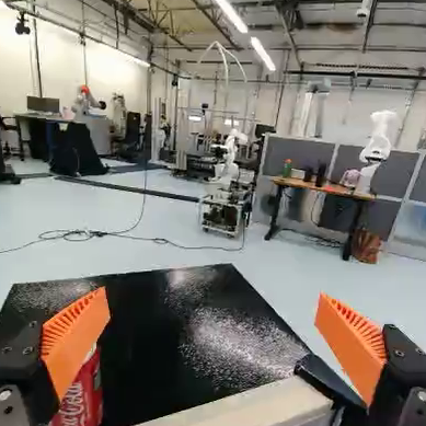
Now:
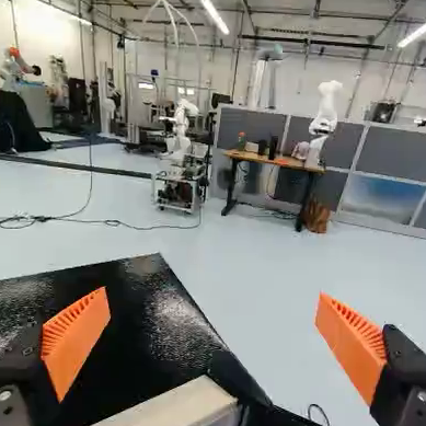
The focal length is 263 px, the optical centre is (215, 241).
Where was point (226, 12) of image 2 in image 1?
[273, 51]
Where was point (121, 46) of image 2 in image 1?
[174, 84]
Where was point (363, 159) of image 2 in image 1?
[417, 188]
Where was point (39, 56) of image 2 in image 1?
[105, 93]
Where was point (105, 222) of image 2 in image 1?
[154, 240]
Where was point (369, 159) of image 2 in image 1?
[424, 188]
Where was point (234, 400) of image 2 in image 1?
[331, 402]
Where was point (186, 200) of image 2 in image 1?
[230, 224]
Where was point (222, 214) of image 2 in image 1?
[265, 238]
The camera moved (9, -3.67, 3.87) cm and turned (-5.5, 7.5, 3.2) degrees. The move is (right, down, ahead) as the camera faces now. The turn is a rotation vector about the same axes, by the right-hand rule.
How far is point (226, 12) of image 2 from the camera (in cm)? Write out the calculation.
In image 1: (273, 51)
Lens distortion: small
Without the rotation = (273, 51) rotated by (5.5, -7.5, -3.2) degrees = (229, 11)
Shift in x = 229 - 226 = 3 px, too small to triangulate
Depth ≈ 641.4 cm
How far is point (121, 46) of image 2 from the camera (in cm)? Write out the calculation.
In image 1: (174, 84)
Lens distortion: small
Without the rotation = (174, 84) rotated by (5.5, -7.5, -3.2) degrees = (123, 45)
Shift in x = 123 - 121 = 2 px, too small to triangulate
Depth ≈ 651.8 cm
